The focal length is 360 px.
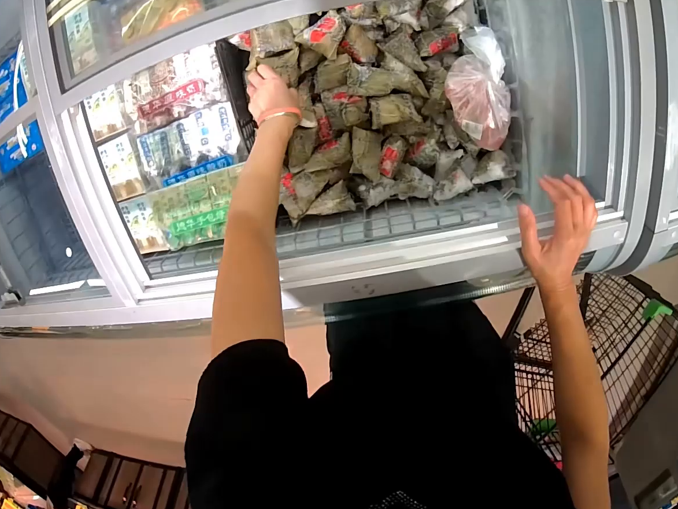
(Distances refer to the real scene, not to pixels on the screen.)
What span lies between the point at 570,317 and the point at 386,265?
0.764 ft

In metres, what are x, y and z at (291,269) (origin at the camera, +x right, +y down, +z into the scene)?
(-0.057, 0.018, 0.423)

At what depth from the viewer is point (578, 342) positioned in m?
0.338

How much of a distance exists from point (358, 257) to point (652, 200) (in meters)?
0.406

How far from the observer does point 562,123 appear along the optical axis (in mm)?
419

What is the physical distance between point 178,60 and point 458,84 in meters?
0.523

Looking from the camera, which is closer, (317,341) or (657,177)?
(657,177)

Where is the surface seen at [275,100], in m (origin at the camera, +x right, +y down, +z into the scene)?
(-0.100, -0.230, 0.496)

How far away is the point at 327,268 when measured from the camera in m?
0.416

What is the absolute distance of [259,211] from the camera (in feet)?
1.212

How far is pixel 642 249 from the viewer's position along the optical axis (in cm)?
37.9

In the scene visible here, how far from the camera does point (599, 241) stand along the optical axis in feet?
1.243

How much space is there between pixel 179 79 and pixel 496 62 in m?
0.564

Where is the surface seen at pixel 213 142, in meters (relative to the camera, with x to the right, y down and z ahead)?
(-0.250, -0.215, 0.646)

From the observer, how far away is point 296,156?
654 mm

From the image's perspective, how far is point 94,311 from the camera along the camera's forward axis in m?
0.468

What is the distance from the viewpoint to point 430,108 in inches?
24.39

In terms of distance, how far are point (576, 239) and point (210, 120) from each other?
2.092ft

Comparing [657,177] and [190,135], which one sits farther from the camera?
[190,135]

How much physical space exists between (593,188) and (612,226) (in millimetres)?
81

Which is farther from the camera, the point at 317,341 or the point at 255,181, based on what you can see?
the point at 317,341
